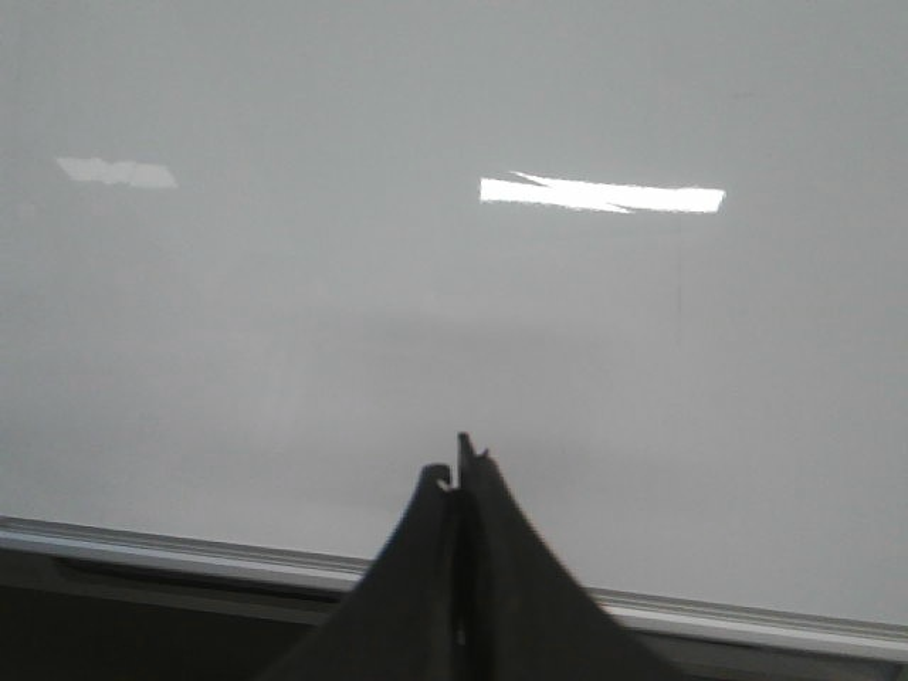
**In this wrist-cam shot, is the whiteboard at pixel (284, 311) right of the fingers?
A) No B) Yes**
A

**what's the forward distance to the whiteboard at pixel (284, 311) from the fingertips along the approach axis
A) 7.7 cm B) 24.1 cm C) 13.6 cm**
B

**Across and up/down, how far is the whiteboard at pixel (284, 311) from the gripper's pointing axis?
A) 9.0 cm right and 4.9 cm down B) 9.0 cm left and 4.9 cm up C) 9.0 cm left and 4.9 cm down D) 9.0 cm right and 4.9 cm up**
C

